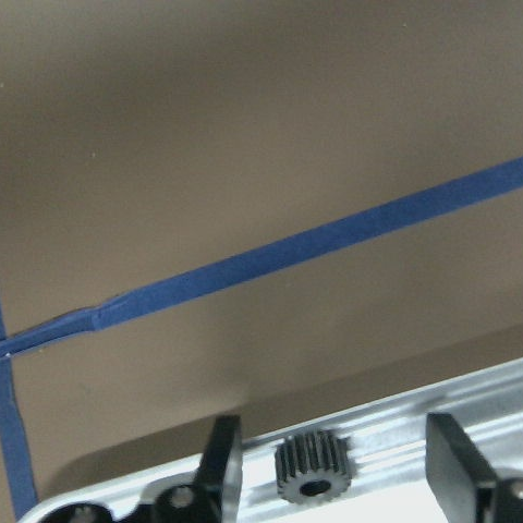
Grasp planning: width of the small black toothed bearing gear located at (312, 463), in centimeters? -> 2.1
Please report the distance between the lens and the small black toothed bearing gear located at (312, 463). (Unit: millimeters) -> 149
